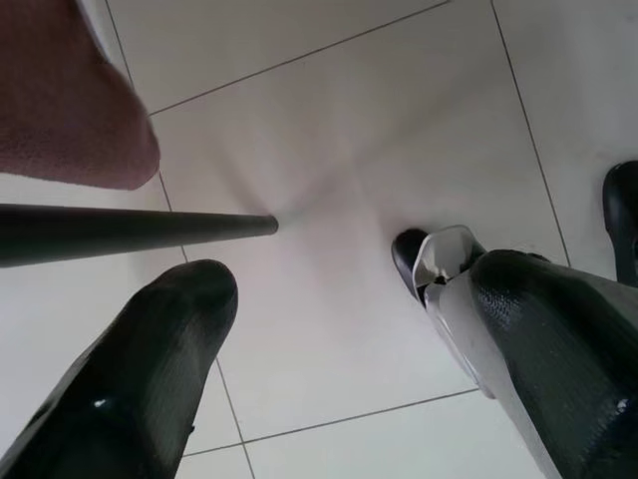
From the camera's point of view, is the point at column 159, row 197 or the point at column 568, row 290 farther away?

the point at column 159, row 197

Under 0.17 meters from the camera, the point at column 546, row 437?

yes

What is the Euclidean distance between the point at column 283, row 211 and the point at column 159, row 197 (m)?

0.209 meters

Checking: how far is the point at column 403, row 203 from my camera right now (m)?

0.617 meters

